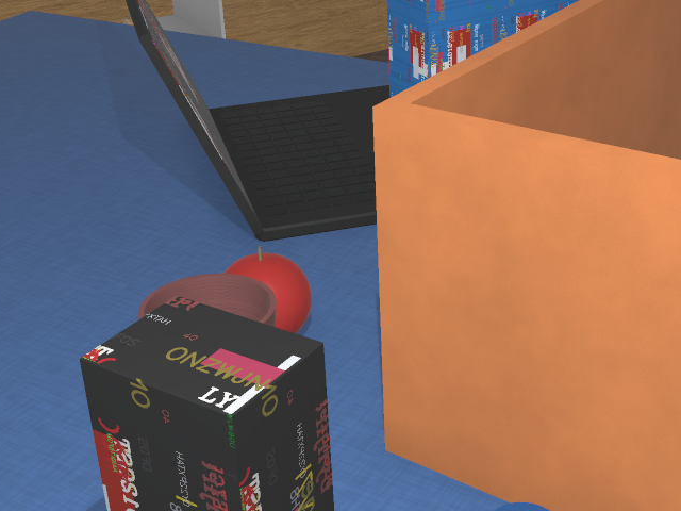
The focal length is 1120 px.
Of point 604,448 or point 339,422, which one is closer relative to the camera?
point 604,448

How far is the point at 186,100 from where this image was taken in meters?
0.868

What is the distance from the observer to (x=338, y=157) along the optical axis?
1062mm

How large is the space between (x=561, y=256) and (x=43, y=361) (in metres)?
0.407

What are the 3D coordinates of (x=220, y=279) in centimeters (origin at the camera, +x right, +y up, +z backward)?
(-7.0, -1.4, -65.6)

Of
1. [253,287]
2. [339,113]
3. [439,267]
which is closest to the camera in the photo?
[439,267]

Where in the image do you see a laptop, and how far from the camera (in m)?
[280,147], 1.091 m

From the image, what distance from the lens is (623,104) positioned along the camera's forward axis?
31.83 inches

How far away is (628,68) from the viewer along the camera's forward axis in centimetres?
80.0

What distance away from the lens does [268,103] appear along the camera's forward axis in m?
1.206

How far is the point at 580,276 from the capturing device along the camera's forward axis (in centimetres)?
54.4

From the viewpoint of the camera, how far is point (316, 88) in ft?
4.192

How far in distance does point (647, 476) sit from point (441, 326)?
132 mm

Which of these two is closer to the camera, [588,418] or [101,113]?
[588,418]

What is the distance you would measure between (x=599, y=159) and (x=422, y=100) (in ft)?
0.382

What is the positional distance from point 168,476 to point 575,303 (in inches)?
8.36

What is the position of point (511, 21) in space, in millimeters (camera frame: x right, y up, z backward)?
(118, 161, -775)

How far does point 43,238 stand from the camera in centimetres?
96.6
